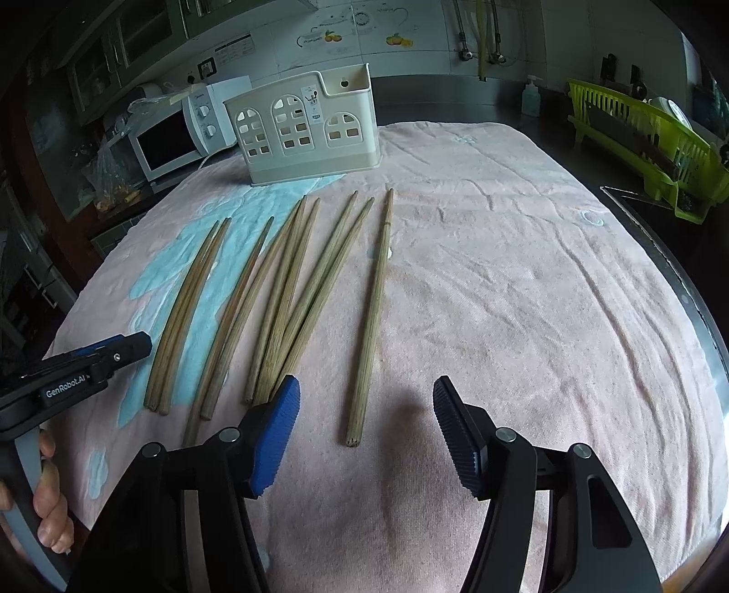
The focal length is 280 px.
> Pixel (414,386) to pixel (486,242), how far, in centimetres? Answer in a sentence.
The distance of pixel (414,386) from pixel (486,242) is about 13 centimetres.
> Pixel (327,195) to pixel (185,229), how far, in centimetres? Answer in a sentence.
The distance of pixel (327,195) from pixel (185,229) is about 21 centimetres.
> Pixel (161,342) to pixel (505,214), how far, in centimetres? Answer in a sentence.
The distance of pixel (161,342) from pixel (505,214) is about 32 centimetres.
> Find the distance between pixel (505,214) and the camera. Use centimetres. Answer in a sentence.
From where the picture was taken, pixel (505,214) is about 22 centimetres away.
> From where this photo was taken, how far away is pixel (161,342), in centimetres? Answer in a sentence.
The camera is separated from pixel (161,342) by 18 centimetres.
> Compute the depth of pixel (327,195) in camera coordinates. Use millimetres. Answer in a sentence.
The distance between the lens and pixel (327,195) is 292 millimetres.
